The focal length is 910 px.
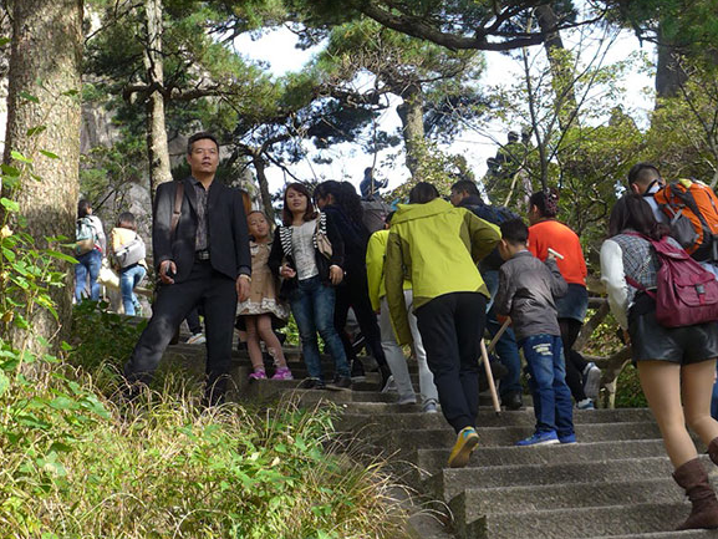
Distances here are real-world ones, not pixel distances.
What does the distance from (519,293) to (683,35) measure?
12.5 ft

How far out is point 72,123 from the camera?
6.92 m

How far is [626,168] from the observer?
43.7 feet

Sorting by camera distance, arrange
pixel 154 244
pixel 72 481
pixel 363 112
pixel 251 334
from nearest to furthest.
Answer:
1. pixel 72 481
2. pixel 154 244
3. pixel 251 334
4. pixel 363 112

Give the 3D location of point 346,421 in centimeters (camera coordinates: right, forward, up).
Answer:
(-8, 584, -96)

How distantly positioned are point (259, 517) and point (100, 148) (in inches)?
796

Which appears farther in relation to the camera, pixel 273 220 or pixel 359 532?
pixel 273 220

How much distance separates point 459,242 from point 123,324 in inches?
169

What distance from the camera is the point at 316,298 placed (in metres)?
7.08

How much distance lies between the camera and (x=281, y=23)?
20.5 metres

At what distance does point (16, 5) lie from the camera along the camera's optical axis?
6.96m

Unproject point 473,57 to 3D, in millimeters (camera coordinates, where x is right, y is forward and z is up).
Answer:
(2618, 20699, 4837)

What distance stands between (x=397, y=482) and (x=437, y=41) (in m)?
3.85

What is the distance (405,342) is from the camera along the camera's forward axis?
5979mm

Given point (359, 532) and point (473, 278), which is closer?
point (359, 532)

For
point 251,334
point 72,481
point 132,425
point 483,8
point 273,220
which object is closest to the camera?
point 72,481

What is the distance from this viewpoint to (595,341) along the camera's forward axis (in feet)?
40.4

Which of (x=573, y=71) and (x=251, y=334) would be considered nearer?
(x=251, y=334)

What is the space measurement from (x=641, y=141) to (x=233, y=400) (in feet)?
28.1

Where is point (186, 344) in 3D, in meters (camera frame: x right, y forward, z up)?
(-1.67, 8.93, -0.72)

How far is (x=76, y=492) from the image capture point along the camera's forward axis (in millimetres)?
3917

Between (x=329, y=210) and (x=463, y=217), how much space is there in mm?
1787

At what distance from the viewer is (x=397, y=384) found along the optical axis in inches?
254
